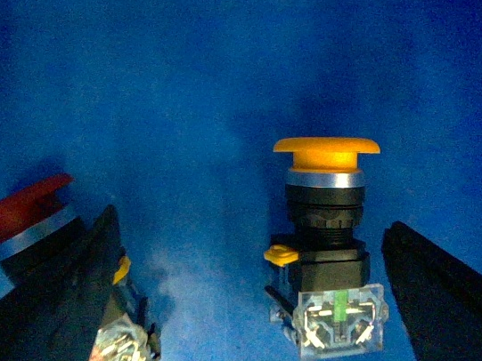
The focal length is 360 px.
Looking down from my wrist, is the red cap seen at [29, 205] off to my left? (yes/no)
Yes.
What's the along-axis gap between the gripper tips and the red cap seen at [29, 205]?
0.031 m.
